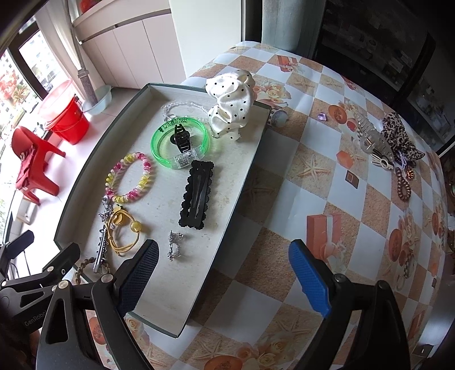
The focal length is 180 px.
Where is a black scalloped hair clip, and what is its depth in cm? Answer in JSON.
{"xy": [196, 198], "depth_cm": 19.4}
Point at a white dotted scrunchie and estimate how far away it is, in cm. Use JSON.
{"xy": [232, 110], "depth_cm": 16.6}
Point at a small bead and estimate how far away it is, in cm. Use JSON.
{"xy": [322, 116], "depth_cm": 24.3}
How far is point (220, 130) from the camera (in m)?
0.180
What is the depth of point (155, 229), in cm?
18.8
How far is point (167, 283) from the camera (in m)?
0.170
